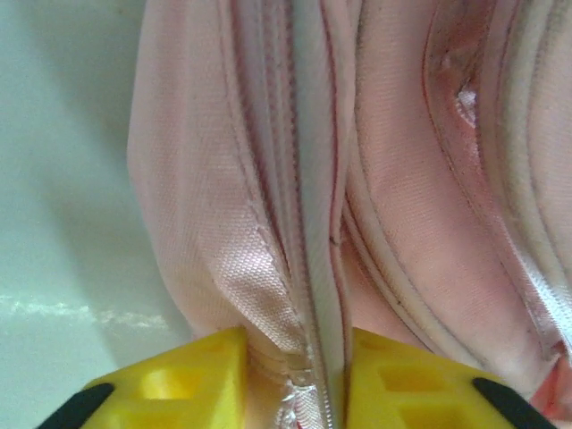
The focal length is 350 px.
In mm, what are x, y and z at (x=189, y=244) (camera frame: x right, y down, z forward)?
(-22, 7, 79)

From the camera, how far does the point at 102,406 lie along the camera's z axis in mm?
58

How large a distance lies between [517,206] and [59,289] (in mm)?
144

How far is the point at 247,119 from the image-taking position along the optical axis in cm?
6.4

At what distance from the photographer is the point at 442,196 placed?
0.113m

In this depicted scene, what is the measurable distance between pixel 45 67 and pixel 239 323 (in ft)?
0.257

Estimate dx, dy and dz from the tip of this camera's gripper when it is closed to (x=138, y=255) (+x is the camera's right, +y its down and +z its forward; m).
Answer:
(-0.049, -0.022, 0.020)

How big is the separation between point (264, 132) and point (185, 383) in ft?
0.172

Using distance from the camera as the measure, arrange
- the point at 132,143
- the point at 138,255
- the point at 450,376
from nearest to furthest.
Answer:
1. the point at 450,376
2. the point at 132,143
3. the point at 138,255

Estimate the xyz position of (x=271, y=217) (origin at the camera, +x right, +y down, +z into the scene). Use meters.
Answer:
(-0.003, 0.001, 0.069)

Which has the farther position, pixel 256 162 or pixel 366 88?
pixel 366 88

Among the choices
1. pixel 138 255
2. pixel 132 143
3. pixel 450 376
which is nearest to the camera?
pixel 450 376

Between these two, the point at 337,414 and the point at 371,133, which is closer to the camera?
the point at 337,414

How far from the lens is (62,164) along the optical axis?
0.094 m

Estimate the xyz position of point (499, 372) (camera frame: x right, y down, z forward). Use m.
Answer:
(0.082, 0.061, 0.134)

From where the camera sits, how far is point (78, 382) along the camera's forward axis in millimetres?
118

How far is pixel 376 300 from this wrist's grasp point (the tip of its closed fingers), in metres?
0.035

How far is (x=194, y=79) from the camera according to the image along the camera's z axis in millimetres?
67

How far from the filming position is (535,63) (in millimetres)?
93

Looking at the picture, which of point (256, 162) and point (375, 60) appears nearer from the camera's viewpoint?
point (256, 162)

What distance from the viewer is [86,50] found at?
0.289 feet

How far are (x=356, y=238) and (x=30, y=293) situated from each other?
96 mm

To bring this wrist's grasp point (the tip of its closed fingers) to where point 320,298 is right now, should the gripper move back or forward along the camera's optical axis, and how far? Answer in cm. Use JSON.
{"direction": "back", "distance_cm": 2.3}

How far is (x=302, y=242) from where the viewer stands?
0.225 ft

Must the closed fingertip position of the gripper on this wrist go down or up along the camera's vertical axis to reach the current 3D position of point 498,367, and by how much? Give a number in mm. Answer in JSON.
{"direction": "down", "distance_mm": 24}

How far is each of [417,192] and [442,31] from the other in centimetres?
4.5

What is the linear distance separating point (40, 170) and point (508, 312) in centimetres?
15.9
